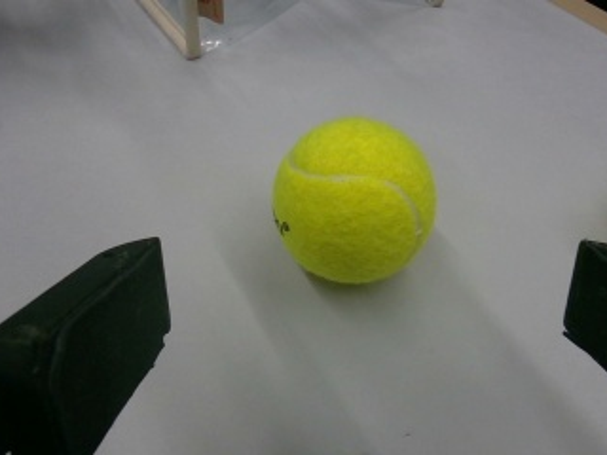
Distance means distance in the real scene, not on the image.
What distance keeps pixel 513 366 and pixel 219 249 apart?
138 mm

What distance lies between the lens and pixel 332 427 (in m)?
0.151

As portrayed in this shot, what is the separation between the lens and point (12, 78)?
0.866 ft

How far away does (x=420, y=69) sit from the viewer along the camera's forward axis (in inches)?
11.63

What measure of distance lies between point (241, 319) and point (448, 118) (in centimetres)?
18.5

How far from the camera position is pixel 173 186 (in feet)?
0.711

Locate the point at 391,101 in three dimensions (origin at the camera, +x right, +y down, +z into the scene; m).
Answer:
(0.059, -0.084, 0.271)

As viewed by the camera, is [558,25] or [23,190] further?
[558,25]

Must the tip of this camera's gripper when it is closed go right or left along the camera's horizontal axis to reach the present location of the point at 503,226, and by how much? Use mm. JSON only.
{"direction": "right", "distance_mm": 89}

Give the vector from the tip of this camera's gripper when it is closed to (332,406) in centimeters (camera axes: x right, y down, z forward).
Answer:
(-0.5, 6.1, 4.4)

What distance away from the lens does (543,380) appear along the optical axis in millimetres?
163

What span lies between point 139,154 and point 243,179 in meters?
0.059

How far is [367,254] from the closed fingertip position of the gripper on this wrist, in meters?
0.034

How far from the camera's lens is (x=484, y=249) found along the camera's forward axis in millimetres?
201

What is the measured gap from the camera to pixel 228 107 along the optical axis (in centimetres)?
25.8

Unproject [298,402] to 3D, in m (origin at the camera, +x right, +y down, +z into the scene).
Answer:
(-0.002, 0.066, 0.155)

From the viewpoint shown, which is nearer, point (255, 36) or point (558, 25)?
point (255, 36)

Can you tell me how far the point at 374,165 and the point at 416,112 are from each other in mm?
144

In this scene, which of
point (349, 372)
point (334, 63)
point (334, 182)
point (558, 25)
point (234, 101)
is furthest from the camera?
point (558, 25)

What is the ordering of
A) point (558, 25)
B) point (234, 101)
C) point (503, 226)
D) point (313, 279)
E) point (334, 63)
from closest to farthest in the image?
point (313, 279)
point (503, 226)
point (234, 101)
point (334, 63)
point (558, 25)

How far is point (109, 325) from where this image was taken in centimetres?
6.9

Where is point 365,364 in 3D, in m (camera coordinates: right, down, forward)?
(0.025, 0.055, 0.165)

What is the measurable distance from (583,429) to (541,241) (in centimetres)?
9.0

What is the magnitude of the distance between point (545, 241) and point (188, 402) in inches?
7.26

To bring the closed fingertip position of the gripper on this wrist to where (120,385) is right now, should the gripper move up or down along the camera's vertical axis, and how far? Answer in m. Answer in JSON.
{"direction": "down", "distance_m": 0.020}

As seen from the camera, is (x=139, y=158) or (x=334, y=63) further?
(x=334, y=63)

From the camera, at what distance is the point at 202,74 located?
0.908 feet
